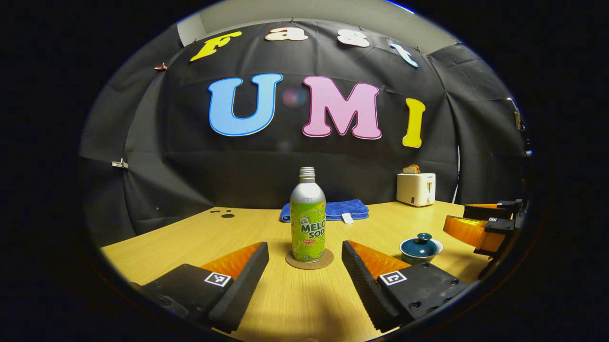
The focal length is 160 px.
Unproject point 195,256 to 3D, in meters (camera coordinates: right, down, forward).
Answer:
(-0.238, 0.207, 0.219)

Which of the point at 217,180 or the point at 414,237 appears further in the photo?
the point at 217,180

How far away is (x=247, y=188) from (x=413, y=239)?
0.62 meters

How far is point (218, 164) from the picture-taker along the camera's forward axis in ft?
1.93

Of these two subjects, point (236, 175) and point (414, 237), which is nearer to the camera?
point (414, 237)

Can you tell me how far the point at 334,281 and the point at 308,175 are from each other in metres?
0.21

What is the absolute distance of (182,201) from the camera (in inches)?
22.60

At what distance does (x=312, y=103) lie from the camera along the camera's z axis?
1.868 feet

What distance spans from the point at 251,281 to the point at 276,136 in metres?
0.57

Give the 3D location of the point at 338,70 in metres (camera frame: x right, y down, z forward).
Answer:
(0.163, -0.554, 0.547)

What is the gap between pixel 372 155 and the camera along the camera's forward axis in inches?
25.29

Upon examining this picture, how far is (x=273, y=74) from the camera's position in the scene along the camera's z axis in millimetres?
530

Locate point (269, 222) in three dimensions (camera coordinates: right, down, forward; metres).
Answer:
(-0.125, 0.198, 0.502)

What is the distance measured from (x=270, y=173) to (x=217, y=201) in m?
0.31

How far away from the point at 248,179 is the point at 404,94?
93.6 centimetres

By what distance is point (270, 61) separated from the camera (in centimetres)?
51.8

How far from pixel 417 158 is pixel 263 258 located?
85.4 centimetres

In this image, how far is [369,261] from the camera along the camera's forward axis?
0.10 metres

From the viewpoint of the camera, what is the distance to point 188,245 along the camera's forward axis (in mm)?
257

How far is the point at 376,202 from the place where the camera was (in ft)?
2.27

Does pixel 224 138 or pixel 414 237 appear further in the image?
pixel 224 138
